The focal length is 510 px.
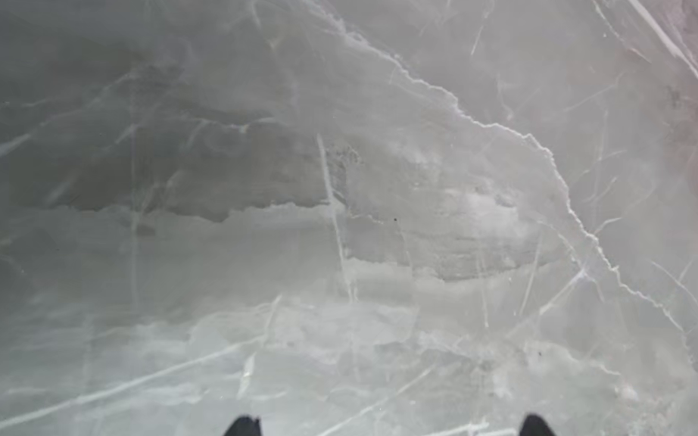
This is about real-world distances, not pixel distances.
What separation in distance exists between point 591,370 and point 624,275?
43mm

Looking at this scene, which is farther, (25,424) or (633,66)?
(633,66)

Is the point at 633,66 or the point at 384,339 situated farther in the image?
the point at 633,66

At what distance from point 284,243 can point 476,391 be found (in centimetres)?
9.2

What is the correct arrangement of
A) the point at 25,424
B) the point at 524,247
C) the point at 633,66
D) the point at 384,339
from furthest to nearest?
1. the point at 633,66
2. the point at 524,247
3. the point at 384,339
4. the point at 25,424

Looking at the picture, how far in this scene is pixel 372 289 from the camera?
17.5cm

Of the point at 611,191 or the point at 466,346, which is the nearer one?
the point at 466,346

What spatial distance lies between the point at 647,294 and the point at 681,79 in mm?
102

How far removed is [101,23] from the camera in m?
0.139

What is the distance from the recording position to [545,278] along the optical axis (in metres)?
0.205

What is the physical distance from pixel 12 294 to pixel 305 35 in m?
0.103

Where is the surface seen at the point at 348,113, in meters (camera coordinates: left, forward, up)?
(0.000, 0.168, 0.033)

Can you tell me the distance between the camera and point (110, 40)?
14.0 cm

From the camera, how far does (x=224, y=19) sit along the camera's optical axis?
15.1cm

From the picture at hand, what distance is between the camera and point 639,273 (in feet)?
0.747

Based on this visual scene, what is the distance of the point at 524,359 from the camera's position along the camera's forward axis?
202mm

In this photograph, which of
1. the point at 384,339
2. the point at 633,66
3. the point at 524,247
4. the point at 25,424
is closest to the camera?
the point at 25,424

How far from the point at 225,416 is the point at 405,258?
0.234 feet

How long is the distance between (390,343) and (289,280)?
0.042 metres

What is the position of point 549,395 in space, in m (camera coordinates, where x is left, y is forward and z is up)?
(-0.082, 0.208, -0.066)

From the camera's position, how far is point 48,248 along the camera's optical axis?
13.9 cm

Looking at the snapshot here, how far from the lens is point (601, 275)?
218mm

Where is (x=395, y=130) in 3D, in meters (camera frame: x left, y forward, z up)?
(-0.017, 0.175, 0.029)
